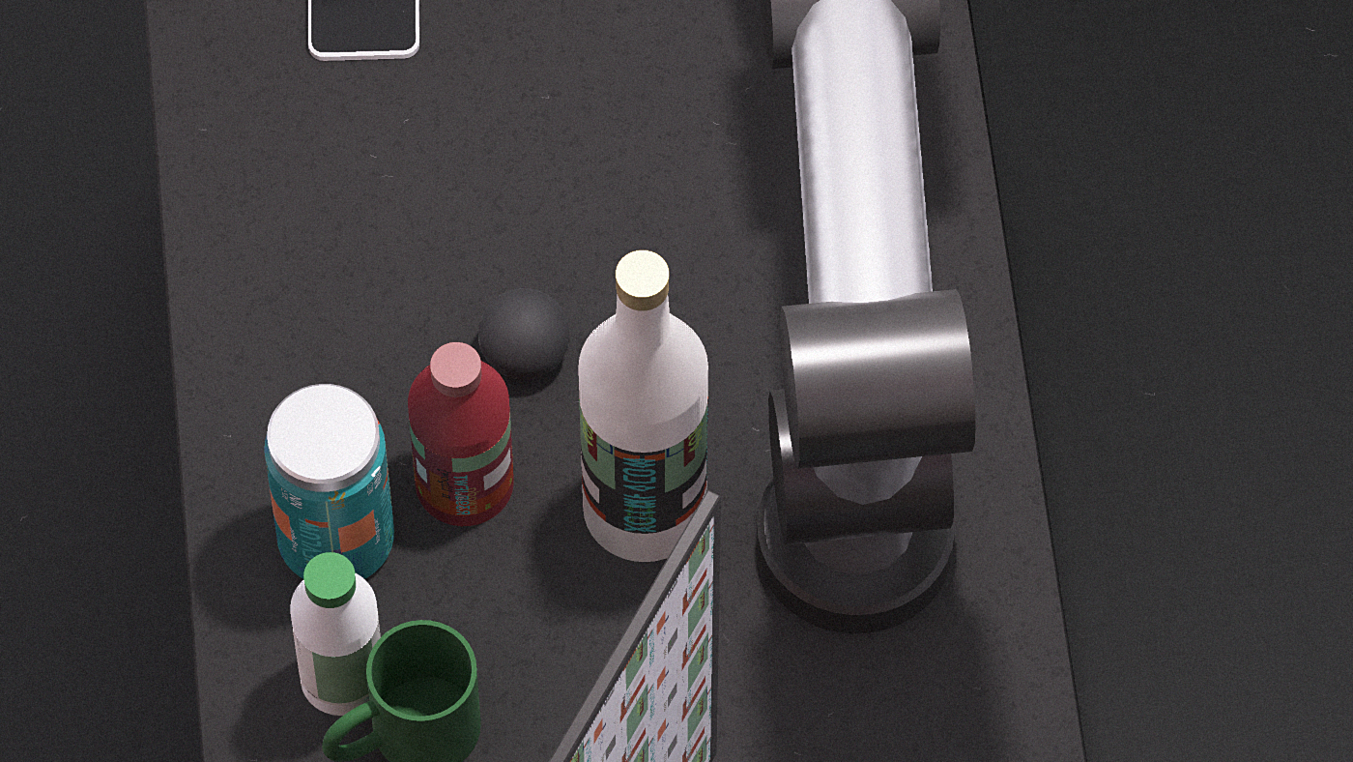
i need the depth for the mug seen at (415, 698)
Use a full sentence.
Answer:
From the lens, the mug seen at (415, 698) is about 3.37 meters away.
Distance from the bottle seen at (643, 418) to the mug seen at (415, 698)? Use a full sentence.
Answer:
A string stretched from the mug seen at (415, 698) to the bottle seen at (643, 418) would measure 0.25 meters.
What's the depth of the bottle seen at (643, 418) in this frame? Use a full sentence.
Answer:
The bottle seen at (643, 418) has a depth from the camera of 3.24 meters.
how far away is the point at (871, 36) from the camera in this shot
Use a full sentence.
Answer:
Along the camera's viewing axis, the point at (871, 36) is 3.25 meters out.
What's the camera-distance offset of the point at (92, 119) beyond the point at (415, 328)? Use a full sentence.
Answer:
The front-to-back separation from the point at (415, 328) back to the point at (92, 119) is 0.82 meters.
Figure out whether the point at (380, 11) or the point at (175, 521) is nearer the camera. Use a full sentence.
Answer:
From the camera's viewpoint, the closer of the point at (175, 521) and the point at (380, 11) is the point at (380, 11).
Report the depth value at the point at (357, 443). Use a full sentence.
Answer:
Looking through the camera, the point at (357, 443) is about 3.29 meters away.
